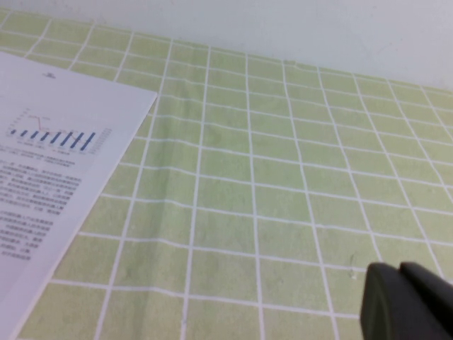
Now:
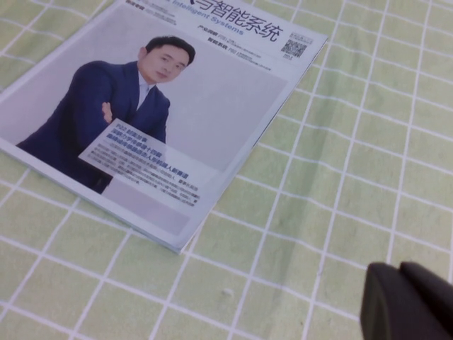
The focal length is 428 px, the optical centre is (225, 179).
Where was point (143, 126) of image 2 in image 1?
out of view
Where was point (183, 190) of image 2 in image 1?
out of view
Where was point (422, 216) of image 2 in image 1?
[283, 235]
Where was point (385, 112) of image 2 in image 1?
[225, 147]
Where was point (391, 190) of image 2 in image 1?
[247, 215]
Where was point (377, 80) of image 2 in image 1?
[211, 121]
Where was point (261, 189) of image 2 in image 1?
[99, 240]
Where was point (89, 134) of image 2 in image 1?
out of view
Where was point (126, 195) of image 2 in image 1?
out of view
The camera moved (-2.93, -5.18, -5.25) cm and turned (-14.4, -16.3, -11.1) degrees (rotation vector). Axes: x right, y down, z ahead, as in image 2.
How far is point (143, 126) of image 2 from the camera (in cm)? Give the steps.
Match in image 1: out of view, so can't triangulate
Depth ≈ 38.0 cm
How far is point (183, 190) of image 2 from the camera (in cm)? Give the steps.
Match in image 1: out of view, so can't triangulate
Depth ≈ 34.9 cm
